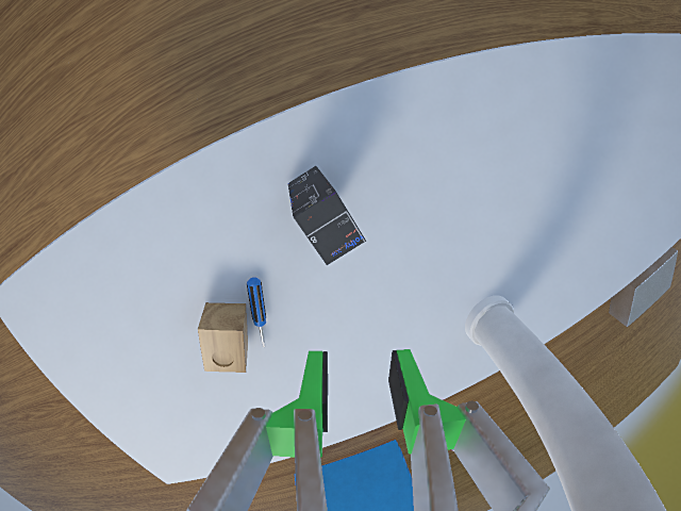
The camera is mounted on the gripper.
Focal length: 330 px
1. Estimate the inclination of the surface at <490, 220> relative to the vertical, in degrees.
Approximately 90°
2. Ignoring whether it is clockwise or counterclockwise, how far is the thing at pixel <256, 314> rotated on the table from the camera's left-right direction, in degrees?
Approximately 90°
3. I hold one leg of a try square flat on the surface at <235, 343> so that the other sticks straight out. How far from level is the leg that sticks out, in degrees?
Approximately 90°
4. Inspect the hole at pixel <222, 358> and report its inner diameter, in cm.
Approximately 2.8 cm
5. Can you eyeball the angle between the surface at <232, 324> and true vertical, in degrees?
Approximately 0°
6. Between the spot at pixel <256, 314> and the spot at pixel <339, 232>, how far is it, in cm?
Approximately 20.7 cm
